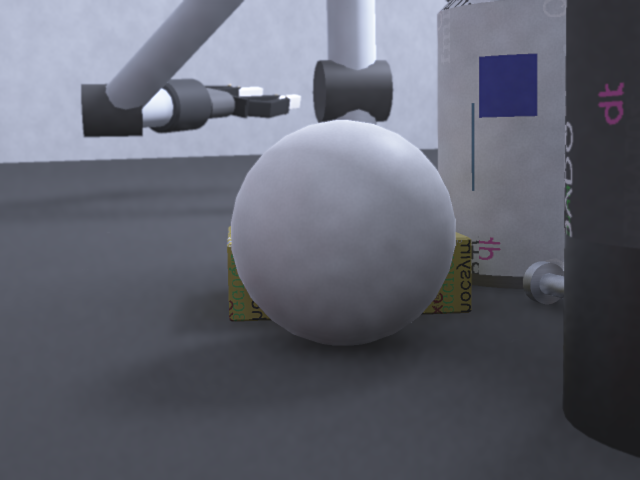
The breadth of the ball at pixel (x=343, y=232) is about 6.3 cm.
The depth of the ball at pixel (x=343, y=232) is 23.7 cm.
